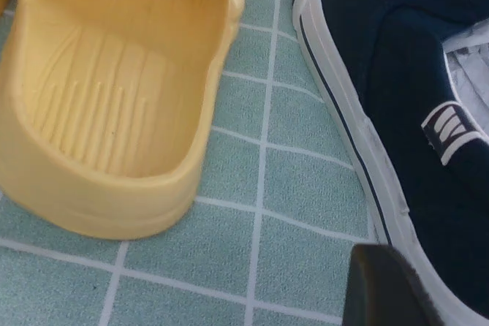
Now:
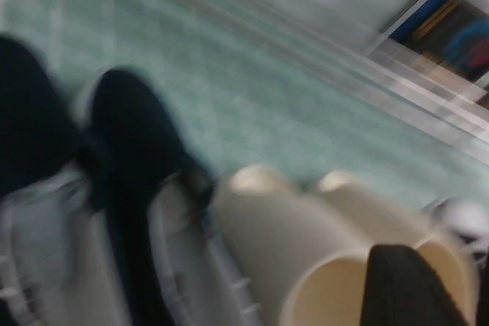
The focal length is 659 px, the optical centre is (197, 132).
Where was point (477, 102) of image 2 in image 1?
out of view
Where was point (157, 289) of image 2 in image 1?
out of view
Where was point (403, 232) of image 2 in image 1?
out of view
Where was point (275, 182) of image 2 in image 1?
out of view
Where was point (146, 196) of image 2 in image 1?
out of view
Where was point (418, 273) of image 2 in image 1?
on the gripper
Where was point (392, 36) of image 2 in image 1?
out of view
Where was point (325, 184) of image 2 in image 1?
out of view
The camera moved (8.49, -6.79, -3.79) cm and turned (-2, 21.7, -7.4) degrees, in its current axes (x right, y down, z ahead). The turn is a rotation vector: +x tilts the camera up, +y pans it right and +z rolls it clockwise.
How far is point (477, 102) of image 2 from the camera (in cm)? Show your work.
Match in image 1: out of view, so can't triangulate
Estimated depth ~ 87.4 cm
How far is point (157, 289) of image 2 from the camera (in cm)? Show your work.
Match in image 1: out of view, so can't triangulate
Estimated depth ~ 31.8 cm
